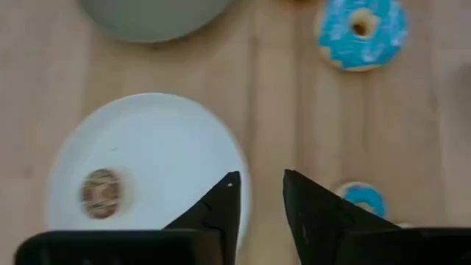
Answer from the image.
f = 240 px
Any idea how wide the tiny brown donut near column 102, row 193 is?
around 3.9 cm

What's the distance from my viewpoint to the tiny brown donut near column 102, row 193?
around 23.0 cm

